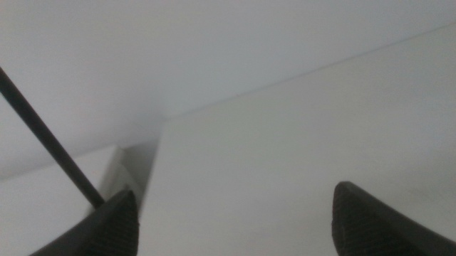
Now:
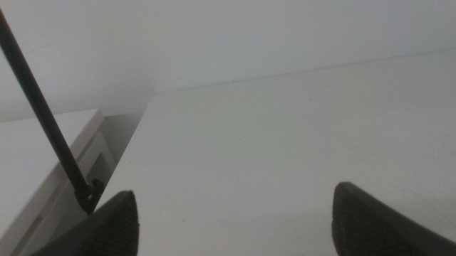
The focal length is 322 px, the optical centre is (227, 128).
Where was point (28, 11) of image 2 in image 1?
[35, 68]
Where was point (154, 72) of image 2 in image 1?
[160, 100]
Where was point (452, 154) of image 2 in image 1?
[452, 146]
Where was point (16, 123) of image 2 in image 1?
[44, 170]
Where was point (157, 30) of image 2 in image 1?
[156, 63]
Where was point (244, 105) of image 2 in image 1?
[251, 119]
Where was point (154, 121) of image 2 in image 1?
[170, 149]
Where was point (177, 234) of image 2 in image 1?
out of view
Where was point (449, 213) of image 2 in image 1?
out of view
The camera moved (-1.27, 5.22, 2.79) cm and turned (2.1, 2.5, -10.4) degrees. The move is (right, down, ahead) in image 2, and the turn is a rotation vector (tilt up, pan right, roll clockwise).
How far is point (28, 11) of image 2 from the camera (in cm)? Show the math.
In image 1: (35, 68)
Lens distortion: small
With the camera's turn undone = (35, 68) rotated by (-2.1, -2.5, 10.4) degrees = (31, 43)
Disparity in y = 43 − 11 = 32 px
Pixels from centre = 43 − 128 = -85 px
Depth = (focal length × move down − pixels from centre × move ahead) ÷ disparity = (322 × 5.22 − (-85) × 2.79) ÷ 32 = (1680.84 − (-237.15)) ÷ 32 = 1917.99 ÷ 32 = 59.9 cm
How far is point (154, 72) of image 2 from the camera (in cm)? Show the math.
In image 1: (160, 100)
Lens distortion: small
With the camera's turn undone = (160, 100) rotated by (-2.1, -2.5, 10.4) degrees = (151, 99)
Disparity in y = 99 − 72 = 27 px
Pixels from centre = 99 − 128 = -29 px
Depth = (focal length × move down − pixels from centre × move ahead) ÷ disparity = (322 × 5.22 − (-29) × 2.79) ÷ 27 = (1680.84 − (-80.91)) ÷ 27 = 1761.75 ÷ 27 = 65.2 cm
